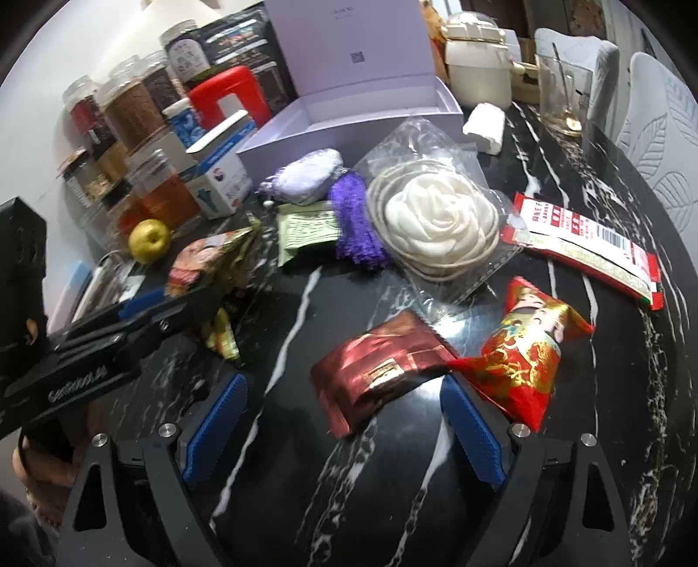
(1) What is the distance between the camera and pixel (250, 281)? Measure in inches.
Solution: Close to 7.7 inches.
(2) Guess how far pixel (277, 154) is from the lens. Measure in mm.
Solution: That's 229 millimeters.
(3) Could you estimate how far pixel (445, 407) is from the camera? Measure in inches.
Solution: It's about 4.1 inches away.
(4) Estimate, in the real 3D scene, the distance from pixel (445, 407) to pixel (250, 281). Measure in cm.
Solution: Somewhere around 15.9 centimeters.
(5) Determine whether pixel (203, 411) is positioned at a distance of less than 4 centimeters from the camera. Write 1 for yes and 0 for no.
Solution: 0
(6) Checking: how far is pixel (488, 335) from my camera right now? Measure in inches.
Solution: That's 4.9 inches.
